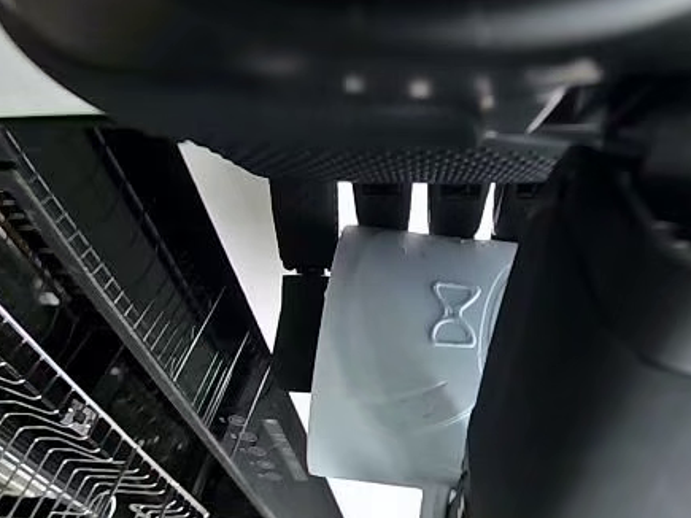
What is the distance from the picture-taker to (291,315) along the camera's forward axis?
13.2 centimetres

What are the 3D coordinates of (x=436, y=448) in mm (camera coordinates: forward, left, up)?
(94, -19, -40)

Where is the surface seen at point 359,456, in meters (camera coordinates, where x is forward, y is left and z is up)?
(0.101, -0.003, -0.044)

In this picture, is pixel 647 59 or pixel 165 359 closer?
pixel 647 59

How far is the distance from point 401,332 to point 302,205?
42 millimetres

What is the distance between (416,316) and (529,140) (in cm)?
5.5

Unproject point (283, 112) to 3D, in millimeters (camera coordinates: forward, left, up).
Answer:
(52, 6, 15)

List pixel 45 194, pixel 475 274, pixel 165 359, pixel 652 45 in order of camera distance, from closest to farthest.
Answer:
pixel 652 45
pixel 475 274
pixel 45 194
pixel 165 359

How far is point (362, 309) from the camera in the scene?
106mm

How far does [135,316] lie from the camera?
30.3cm

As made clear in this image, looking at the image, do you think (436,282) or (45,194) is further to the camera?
(45,194)

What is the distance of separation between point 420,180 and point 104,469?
539 millimetres

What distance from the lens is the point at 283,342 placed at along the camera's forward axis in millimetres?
131

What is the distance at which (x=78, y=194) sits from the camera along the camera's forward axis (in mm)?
253

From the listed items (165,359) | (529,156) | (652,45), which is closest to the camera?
(652,45)

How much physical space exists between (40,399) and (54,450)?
8.4cm

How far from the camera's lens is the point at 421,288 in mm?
105

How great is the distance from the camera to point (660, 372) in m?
0.038

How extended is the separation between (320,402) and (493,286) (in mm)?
47

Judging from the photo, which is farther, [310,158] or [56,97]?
[56,97]

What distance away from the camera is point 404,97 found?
0.157 ft

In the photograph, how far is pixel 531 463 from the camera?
1.95 inches
